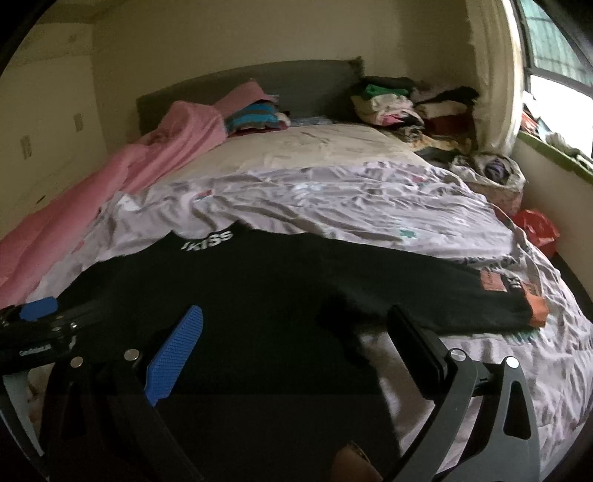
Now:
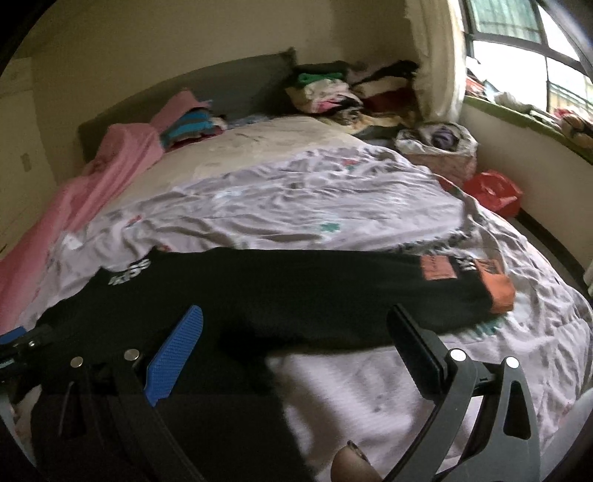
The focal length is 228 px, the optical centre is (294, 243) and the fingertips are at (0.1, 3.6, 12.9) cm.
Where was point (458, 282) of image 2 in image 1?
[507, 295]
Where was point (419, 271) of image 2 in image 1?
[479, 282]
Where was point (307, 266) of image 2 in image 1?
[393, 262]
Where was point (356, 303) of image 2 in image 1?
[434, 298]
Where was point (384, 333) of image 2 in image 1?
[456, 325]
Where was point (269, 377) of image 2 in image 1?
[364, 351]
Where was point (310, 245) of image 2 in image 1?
[392, 245]
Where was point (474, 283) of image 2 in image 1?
[519, 298]
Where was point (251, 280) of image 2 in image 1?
[344, 266]
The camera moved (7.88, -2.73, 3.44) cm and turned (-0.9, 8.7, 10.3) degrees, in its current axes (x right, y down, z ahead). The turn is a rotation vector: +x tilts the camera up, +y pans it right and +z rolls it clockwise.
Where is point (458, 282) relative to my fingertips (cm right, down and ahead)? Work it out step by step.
Match in image 1: (507, 295)
Lens distortion: too large to triangulate
Estimated depth ≈ 21.4 cm
Right of the camera ≈ 19.1 cm
Down from the camera ≈ 4.5 cm
From the fingertips = (right, down, depth) - fingertips = (19.1, 4.5, 21.4) - (0.1, 3.6, 12.9) = (19.0, 0.9, 8.5) cm
Between the fingers? no
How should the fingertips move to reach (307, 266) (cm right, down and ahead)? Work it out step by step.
Match in image 1: (393, 262)
Lens distortion: too large to triangulate
Estimated depth ≈ 28.2 cm
Right of the camera = (x - centre x) × depth / focal length = (307 - 294) × 28.2 / 228 = 1.6 cm
Down from the camera = (y - centre y) × depth / focal length = (266 - 243) × 28.2 / 228 = 2.8 cm
From the fingertips = (right, down, depth) - fingertips = (1.6, 2.8, 28.2) - (0.1, 3.6, 12.9) = (1.5, -0.8, 15.3) cm
Between the fingers? no
